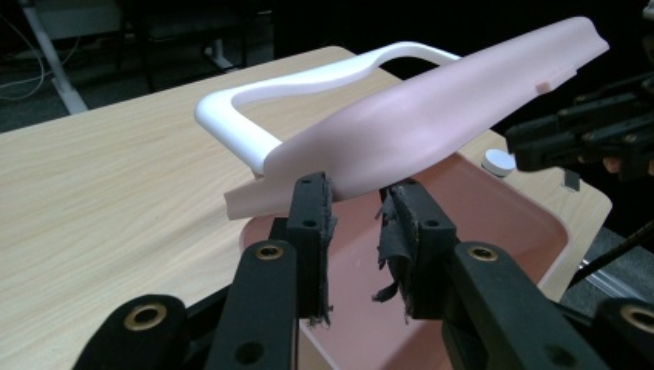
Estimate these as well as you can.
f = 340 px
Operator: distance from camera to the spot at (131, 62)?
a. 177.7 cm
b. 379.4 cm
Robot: a.
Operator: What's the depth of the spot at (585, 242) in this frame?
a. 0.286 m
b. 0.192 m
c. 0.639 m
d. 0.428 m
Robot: d.
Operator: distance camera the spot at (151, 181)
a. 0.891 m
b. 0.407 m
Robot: b.
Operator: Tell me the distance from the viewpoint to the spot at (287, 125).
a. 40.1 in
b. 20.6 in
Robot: b.
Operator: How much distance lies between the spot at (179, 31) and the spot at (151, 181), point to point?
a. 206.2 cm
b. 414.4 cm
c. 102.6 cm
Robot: c.
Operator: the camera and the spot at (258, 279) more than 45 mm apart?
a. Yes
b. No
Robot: a.
